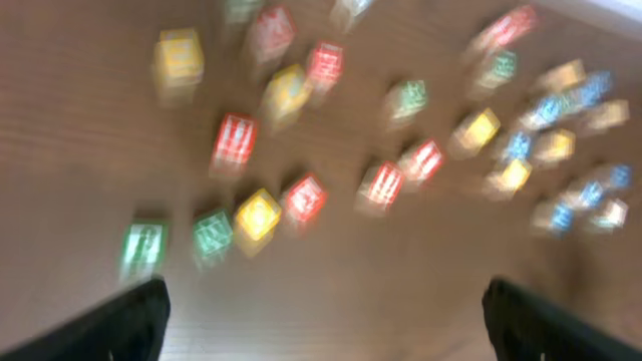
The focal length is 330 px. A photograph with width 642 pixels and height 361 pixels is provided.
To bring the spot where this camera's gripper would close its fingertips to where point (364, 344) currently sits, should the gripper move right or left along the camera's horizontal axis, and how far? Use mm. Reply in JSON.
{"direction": "right", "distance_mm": 46}

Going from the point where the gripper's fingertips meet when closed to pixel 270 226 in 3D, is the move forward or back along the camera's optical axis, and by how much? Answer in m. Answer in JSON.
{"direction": "forward", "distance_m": 0.202}

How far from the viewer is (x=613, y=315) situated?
0.505 metres

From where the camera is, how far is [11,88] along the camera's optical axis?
10.33 inches

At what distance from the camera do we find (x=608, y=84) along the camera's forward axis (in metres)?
0.551

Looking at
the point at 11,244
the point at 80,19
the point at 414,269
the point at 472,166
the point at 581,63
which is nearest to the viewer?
the point at 11,244

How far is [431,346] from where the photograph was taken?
383 millimetres

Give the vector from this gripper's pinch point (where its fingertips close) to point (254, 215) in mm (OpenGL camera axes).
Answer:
(-62, 3, -199)

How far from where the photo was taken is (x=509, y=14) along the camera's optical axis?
0.477 metres

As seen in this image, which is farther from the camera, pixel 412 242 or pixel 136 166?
pixel 412 242

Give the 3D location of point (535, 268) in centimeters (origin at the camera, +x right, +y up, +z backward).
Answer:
(29.7, -12.3, -45.4)

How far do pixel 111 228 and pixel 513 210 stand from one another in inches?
18.74

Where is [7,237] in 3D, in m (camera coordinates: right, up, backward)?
(-0.248, -0.044, -0.253)

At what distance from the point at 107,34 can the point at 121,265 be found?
0.676 feet

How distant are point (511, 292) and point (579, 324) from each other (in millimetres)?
18

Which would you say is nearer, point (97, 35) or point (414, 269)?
point (97, 35)

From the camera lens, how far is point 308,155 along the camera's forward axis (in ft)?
1.143

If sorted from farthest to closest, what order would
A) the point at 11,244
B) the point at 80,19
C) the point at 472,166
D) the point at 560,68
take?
the point at 560,68, the point at 472,166, the point at 80,19, the point at 11,244

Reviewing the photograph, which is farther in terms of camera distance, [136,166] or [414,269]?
[414,269]

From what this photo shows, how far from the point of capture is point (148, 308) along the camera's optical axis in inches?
3.39

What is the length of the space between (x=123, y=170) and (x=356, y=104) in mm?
245

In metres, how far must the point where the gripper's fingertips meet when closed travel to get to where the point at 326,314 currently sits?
0.267

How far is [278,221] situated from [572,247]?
0.452m

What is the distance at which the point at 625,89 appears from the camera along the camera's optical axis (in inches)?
22.38

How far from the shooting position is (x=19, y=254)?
0.255 meters

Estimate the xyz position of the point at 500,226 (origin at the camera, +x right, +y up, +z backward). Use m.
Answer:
(0.238, -0.061, -0.437)
